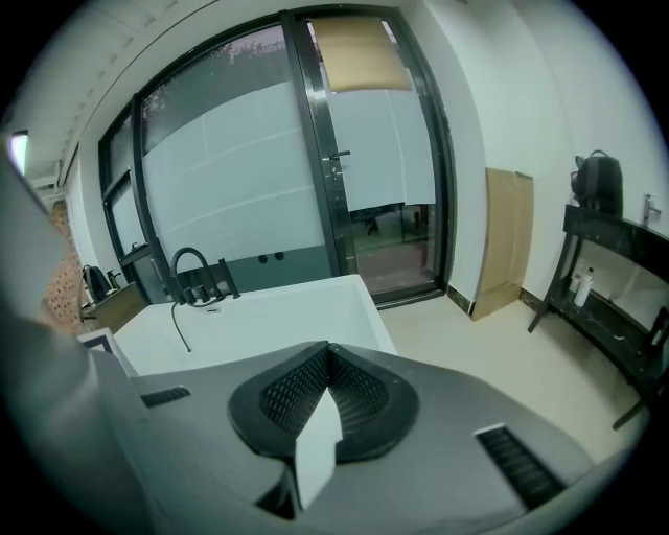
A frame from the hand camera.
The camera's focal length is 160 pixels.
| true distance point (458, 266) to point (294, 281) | 120 cm |
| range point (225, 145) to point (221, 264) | 84 cm |
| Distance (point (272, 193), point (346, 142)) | 54 cm |
